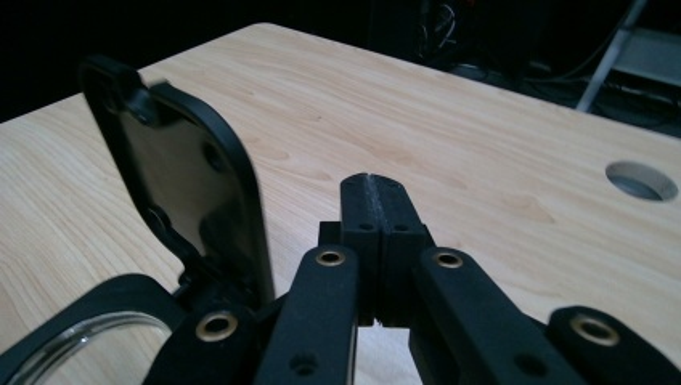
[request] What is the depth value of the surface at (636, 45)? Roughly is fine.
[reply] 58 inches from the camera.
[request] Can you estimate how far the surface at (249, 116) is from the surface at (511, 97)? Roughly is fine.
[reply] About 11 inches apart.
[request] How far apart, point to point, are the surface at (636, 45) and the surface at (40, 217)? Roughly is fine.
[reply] The distance is about 80 inches.
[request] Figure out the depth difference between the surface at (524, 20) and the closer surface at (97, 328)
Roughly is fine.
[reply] 46 inches more distance.
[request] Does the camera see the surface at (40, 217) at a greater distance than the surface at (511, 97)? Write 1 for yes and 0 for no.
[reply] 0
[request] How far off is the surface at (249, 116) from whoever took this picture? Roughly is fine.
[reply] Close to 15 inches.
